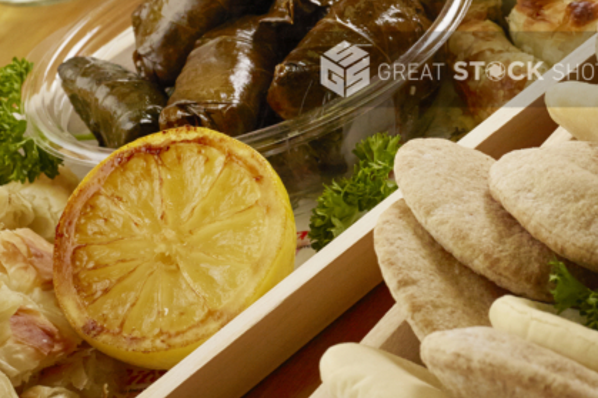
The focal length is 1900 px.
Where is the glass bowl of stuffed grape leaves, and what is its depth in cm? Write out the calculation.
Location: (261, 49)
Endpoints: (22, 100), (468, 4)
Size in pixels = sqrt((468 - 22)**2 + (100 - 4)**2) = 456 px
Physical size ~ 15.1 cm
Depth = focal length * physical size / size in pixels = 1900 * 15.1 / 456 = 62.9 cm
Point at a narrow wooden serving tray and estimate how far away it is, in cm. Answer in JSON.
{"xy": [511, 129], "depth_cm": 56.5}
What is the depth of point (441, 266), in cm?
48.0
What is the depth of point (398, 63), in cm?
60.1
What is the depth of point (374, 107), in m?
0.60
